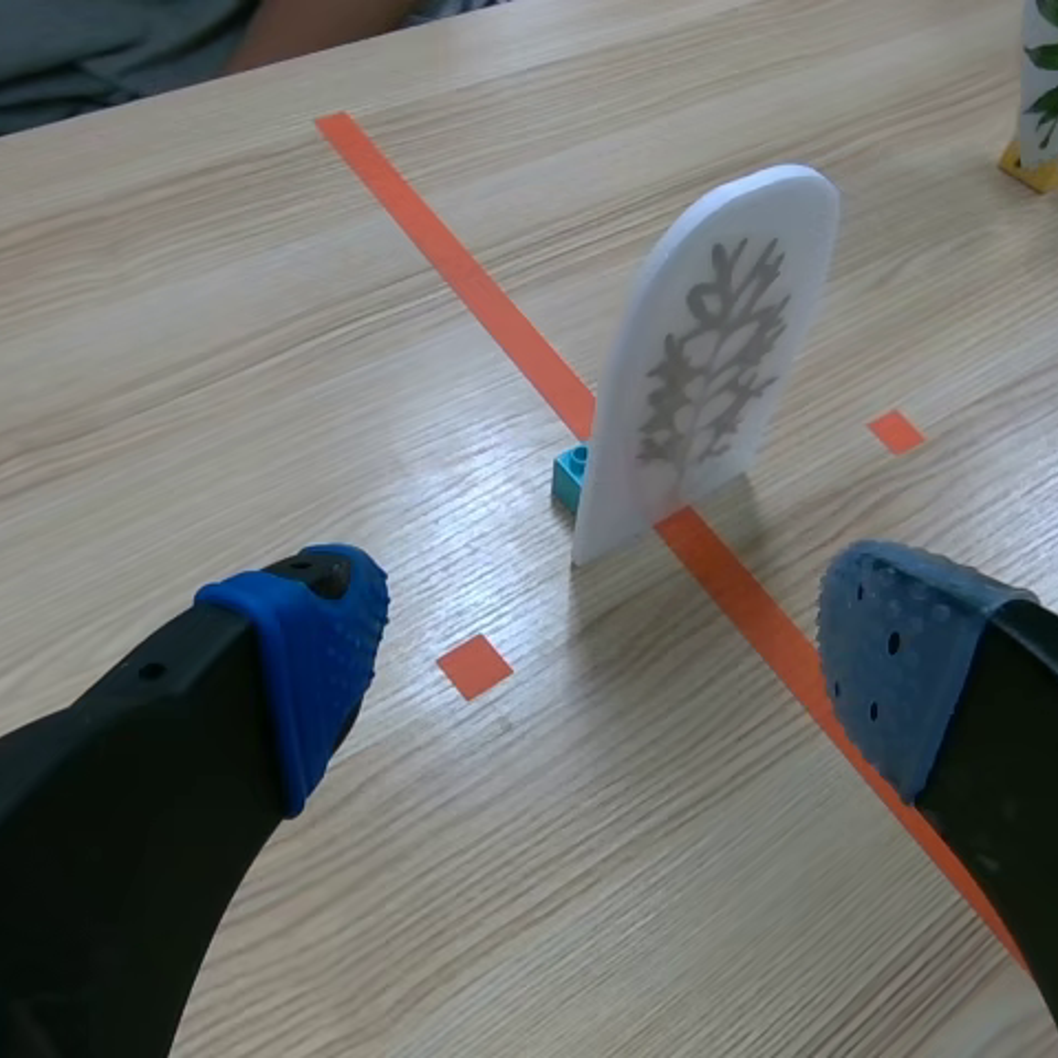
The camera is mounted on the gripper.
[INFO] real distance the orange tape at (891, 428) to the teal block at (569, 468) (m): 0.146
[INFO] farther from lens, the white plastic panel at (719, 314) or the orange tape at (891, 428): orange tape
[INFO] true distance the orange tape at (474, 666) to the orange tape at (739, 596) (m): 0.103
